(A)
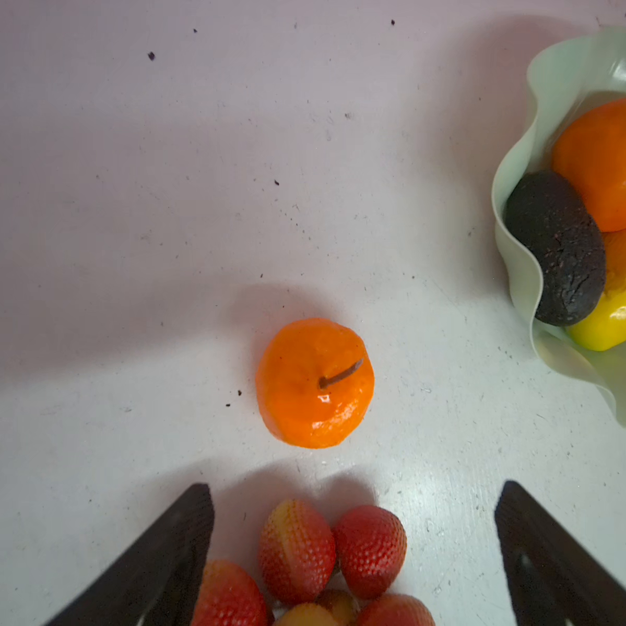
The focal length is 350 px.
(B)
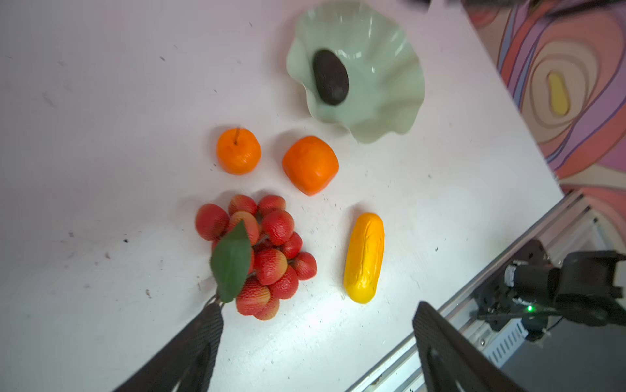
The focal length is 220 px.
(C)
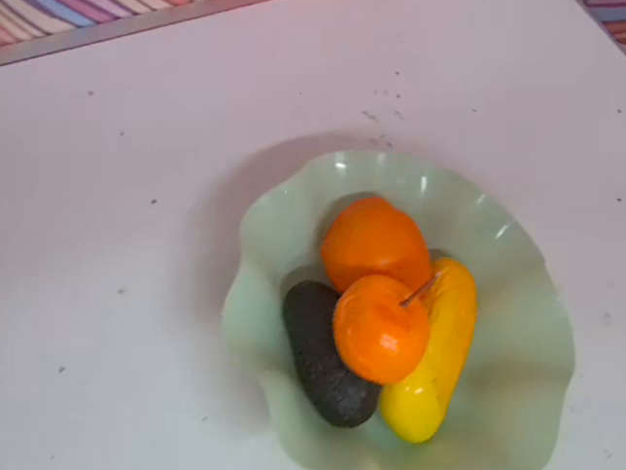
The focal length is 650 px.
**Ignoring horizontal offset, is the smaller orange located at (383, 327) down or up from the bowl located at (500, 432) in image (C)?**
up

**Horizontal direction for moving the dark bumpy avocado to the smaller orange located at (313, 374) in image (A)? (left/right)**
left

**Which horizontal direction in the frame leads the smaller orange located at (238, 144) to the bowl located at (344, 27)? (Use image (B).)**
right

